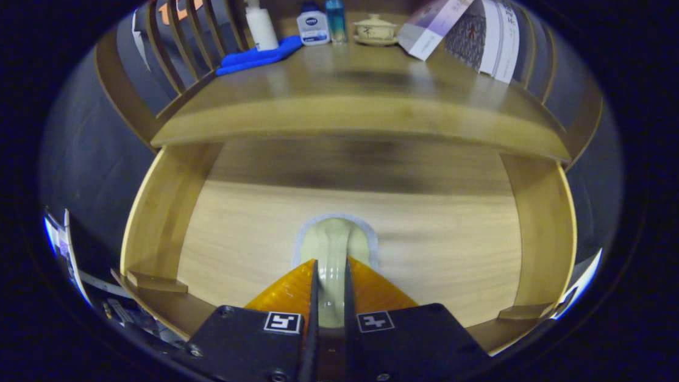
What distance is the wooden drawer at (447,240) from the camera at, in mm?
195 mm.
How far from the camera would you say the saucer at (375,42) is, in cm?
24.4 cm.
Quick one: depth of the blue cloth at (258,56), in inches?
9.2 in.
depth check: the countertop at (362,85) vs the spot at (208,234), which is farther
The spot at (208,234).
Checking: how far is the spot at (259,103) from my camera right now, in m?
0.169 m.
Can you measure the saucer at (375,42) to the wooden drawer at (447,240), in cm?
37.5 cm.
